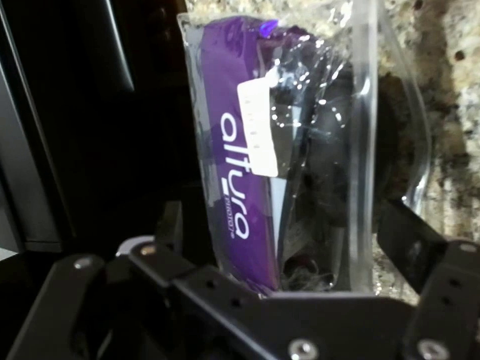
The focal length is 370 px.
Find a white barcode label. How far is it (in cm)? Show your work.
Pixel: (254, 88)
Endpoints: (252, 80), (262, 175)
Span in the image = √((262 − 252)² + (175 − 80)²) = 96 px
True span ≈ 5.1 cm
Distance from the camera = focal length × true span / span in the image = 370 × 5.1 / 96 = 19.7 cm
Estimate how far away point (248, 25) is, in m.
0.196
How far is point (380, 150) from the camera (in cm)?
21.7
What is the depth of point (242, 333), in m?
0.075
